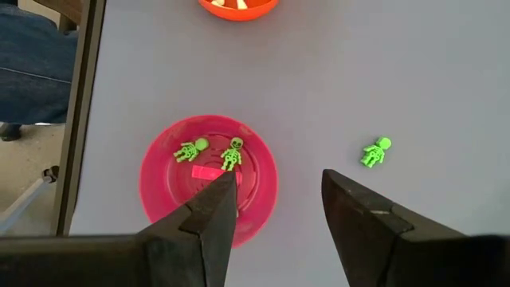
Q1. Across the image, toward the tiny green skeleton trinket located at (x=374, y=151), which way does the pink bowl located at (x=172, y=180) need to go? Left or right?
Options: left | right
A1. right

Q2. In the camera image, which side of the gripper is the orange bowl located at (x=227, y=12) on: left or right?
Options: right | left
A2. left

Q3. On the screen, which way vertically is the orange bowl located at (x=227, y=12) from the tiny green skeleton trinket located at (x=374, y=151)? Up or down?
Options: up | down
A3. up

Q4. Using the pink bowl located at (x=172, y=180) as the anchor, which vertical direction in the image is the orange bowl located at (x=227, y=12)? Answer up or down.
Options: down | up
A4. up

